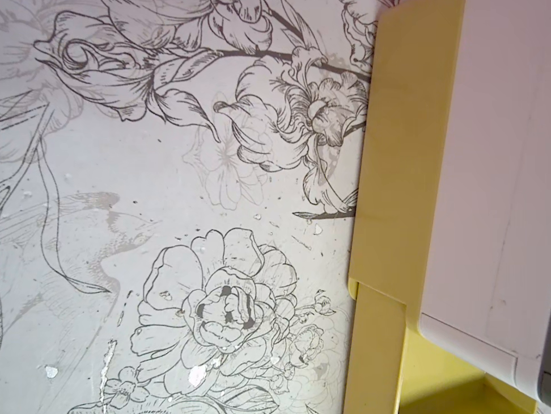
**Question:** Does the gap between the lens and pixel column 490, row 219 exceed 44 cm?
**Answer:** Nope.

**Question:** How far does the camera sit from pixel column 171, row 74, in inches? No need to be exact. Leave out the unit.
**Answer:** 9

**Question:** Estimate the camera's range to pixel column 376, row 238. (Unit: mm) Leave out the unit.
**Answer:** 255

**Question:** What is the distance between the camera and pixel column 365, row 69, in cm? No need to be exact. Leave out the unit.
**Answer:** 27

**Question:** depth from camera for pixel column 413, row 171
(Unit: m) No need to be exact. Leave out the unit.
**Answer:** 0.23

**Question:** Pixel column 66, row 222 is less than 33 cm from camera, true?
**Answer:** Yep.

